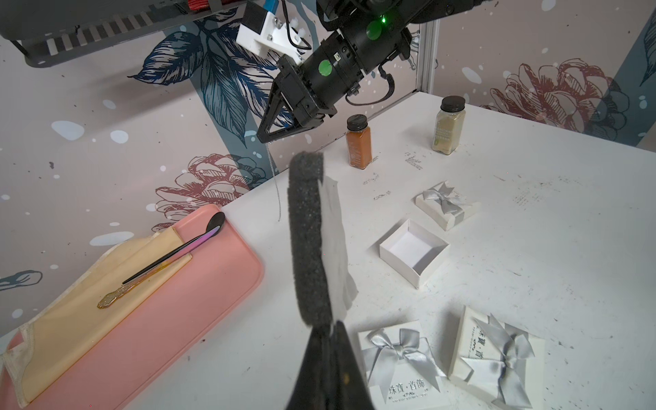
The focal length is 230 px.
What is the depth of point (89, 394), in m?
0.313
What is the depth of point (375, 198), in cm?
46.4
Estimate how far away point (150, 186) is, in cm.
46.7
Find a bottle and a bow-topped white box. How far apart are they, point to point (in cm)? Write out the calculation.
Bottle: pixel (449, 120), depth ≈ 46.3 cm
Bow-topped white box: pixel (497, 363), depth ≈ 22.6 cm
Offset across the image ≈ 31.1 cm
Depth offset = 46.3 − 22.6 = 23.7 cm
Distance = √(offset across the image² + depth offset²) = √(31.1² + 23.7²) = 39.1 cm
